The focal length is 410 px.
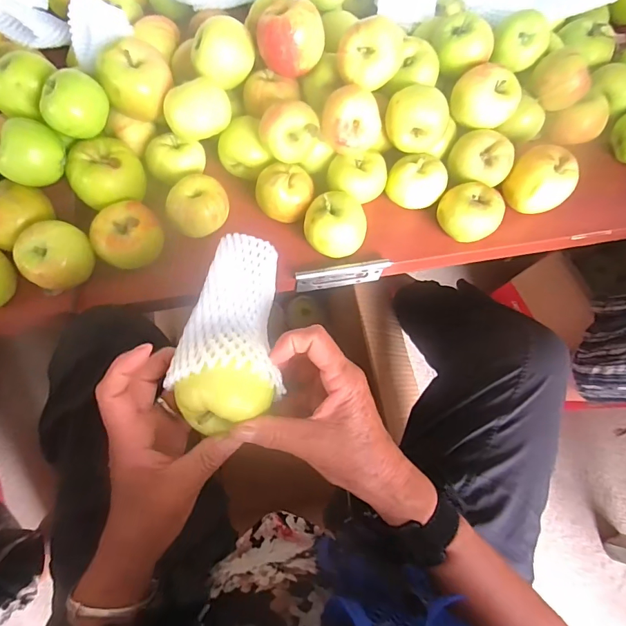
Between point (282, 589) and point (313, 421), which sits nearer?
point (313, 421)

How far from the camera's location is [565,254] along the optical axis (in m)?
0.672

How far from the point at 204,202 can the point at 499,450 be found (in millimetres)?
394

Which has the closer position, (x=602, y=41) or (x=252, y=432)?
(x=252, y=432)

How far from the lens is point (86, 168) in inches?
15.44

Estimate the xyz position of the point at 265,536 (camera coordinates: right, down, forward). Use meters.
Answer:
(-0.047, 0.220, 0.415)

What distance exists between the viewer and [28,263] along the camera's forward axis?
14.57 inches

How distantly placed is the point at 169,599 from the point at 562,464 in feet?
2.656

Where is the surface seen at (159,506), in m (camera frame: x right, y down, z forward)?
(-0.096, 0.121, 0.260)

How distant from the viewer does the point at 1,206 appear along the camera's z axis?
1.235ft

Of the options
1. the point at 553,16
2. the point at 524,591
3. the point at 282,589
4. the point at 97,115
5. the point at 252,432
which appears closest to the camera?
the point at 252,432

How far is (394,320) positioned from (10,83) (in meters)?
0.566

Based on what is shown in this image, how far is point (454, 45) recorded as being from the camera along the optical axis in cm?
44.5

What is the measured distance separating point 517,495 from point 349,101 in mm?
418

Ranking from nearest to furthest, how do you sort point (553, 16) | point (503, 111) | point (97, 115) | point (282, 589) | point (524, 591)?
1. point (524, 591)
2. point (282, 589)
3. point (97, 115)
4. point (503, 111)
5. point (553, 16)

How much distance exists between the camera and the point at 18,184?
38.5cm

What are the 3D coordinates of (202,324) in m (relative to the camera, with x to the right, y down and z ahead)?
(-0.075, 0.007, 0.277)

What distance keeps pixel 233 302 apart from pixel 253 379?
63 mm

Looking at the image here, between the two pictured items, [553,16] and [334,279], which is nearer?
[334,279]

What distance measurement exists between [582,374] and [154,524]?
60.9 centimetres

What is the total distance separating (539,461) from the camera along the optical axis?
43.6cm

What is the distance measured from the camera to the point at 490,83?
1.412 ft

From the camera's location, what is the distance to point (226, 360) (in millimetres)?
251
